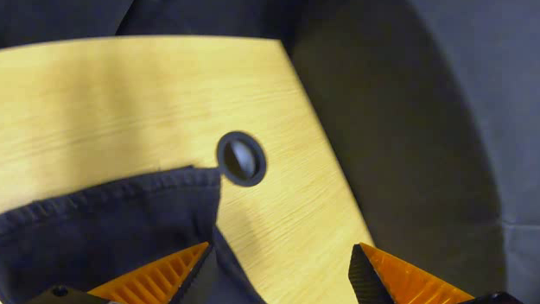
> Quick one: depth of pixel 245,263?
29.6 cm
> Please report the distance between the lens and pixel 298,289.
33.1 cm
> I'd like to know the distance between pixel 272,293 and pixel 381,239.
24.4 cm
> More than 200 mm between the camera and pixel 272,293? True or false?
true
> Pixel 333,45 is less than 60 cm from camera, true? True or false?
true
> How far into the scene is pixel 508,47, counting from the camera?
19.3 cm
